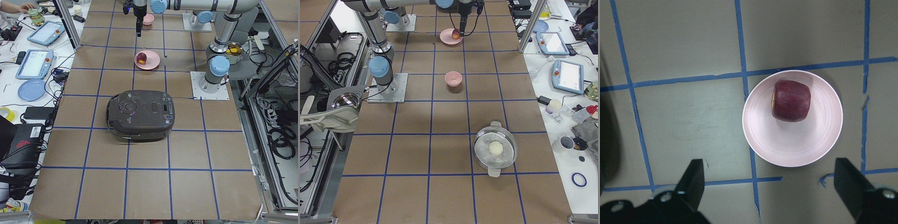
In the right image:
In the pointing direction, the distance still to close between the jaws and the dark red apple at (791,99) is 22 cm.
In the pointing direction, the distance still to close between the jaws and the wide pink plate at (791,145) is 29 cm.
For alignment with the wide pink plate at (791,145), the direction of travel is right.
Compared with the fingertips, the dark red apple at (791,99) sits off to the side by 5 cm right.
